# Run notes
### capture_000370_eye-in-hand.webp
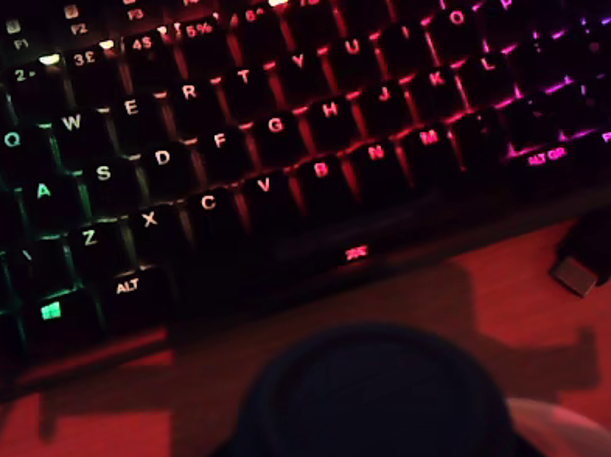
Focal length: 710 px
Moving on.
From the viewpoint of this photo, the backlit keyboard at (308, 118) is 23.4cm away.
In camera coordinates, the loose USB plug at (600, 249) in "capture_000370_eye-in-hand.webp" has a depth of 24.8cm.
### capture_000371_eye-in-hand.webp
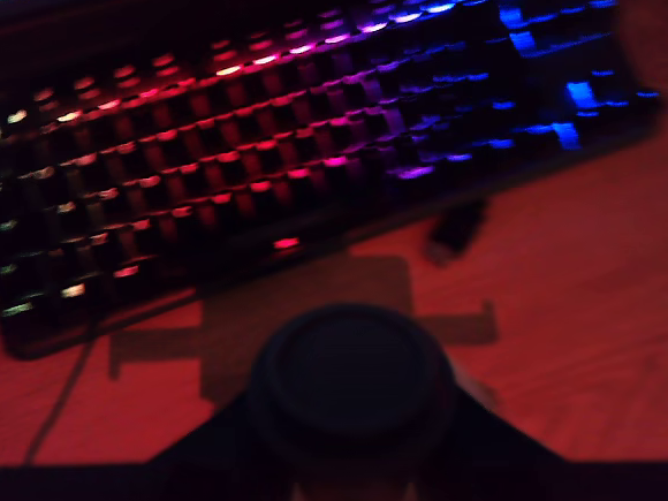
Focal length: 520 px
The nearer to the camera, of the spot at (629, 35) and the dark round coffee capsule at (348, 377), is the dark round coffee capsule at (348, 377).
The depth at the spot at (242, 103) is 25.5cm.
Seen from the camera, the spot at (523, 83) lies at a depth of 27.7cm.
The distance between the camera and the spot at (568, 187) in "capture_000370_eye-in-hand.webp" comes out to 23.4cm.
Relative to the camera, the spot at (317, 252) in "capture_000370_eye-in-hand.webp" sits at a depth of 22.6cm.
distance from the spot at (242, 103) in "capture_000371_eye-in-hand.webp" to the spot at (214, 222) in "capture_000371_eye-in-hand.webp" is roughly 6.2cm
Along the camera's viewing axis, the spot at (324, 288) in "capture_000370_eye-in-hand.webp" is 22.8cm out.
